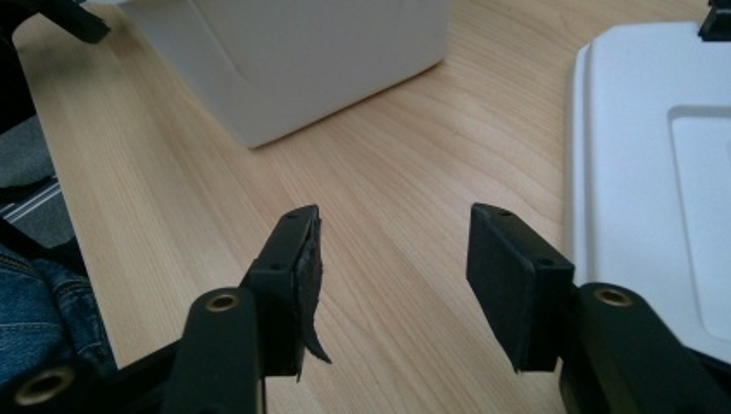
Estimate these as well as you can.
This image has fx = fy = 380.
Find the distance between the surface at (197, 225) and the surface at (216, 332). Answer: Around 19.3 cm.
Report the depth value at the surface at (35, 230). Answer: I'd say 117.2 cm.
At what distance from the camera does the surface at (664, 166) appear? Answer: That's 16.8 cm.
